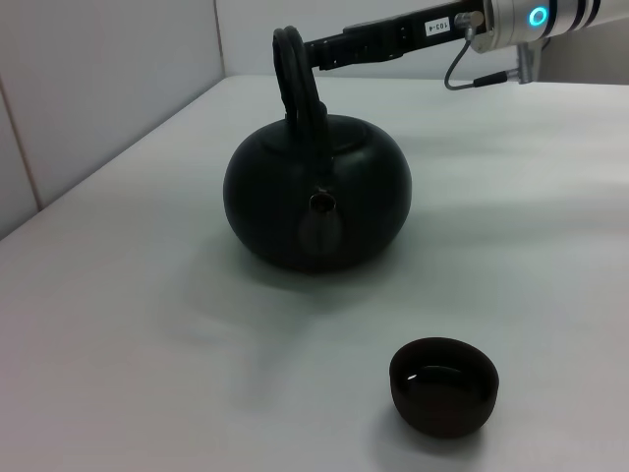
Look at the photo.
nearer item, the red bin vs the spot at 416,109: not in the image
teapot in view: yes
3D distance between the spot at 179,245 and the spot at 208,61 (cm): 42.0
